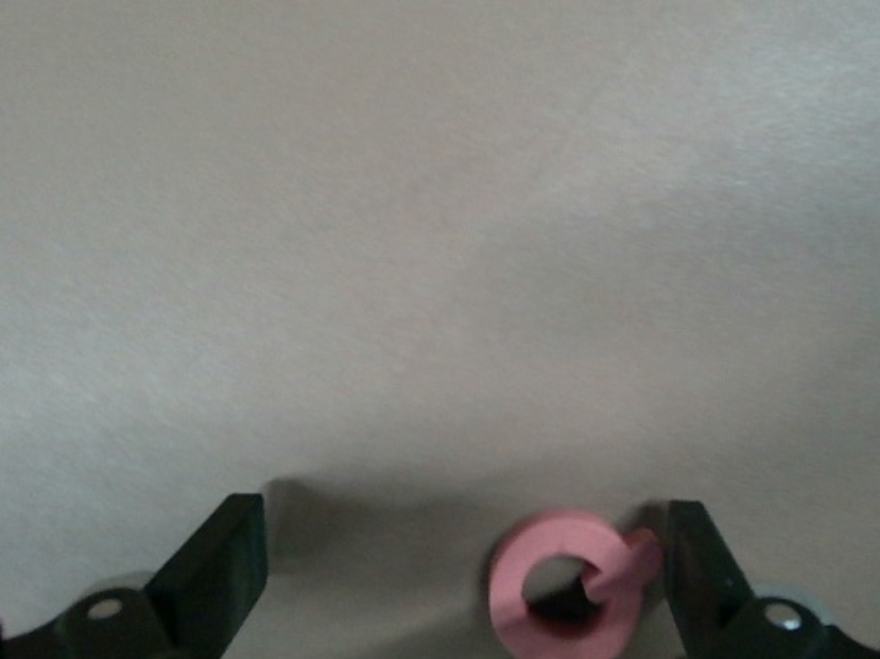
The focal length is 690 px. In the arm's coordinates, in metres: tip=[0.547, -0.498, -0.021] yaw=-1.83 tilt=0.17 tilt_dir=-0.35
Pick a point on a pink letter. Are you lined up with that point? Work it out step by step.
Pink letter: at (561, 614)
Going straight down, the gripper lands at: (467, 533)
Gap right in the picture ≈ 0.021 m
Gap up in the picture ≈ -0.013 m
Picture right, in the arm's axes = (cos(yaw), sin(yaw)) = (cos(-1.83), sin(-1.83)) = (-0.256, -0.967)
Picture up, in the arm's axes = (-sin(yaw), cos(yaw)) = (0.967, -0.256)
Move = gap right · picture right + gap up · picture up = 0.021 · (-0.256, -0.967) + (-0.013) · (0.967, -0.256) = (-0.018, -0.017) m
Goal = tip + move = (0.547, -0.498) + (-0.018, -0.017) = (0.529, -0.515) m
Length of the move = √((-0.018)² + (-0.017)²) = 0.025 m
Lined up (within 0.02 m)? 0.025 ≥ 0.02, so no
